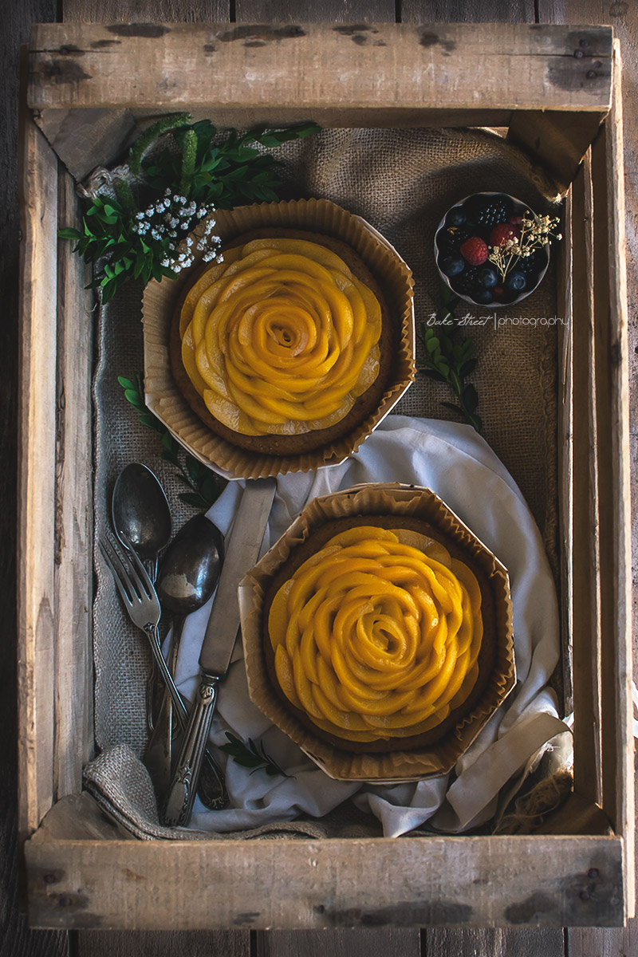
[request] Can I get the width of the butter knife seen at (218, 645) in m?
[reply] 0.020 m.
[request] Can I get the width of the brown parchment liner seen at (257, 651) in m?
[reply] 0.193 m.
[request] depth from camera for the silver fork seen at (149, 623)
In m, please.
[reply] 0.758 m.
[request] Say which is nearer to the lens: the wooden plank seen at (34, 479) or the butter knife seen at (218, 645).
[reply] The wooden plank.
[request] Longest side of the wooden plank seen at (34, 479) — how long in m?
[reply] 0.412 m.
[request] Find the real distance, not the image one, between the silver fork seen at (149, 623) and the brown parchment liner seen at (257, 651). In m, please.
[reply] 0.081 m.
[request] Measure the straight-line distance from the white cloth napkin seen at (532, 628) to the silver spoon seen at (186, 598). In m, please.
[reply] 0.233 m.
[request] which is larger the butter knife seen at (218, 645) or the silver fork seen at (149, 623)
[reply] The butter knife.
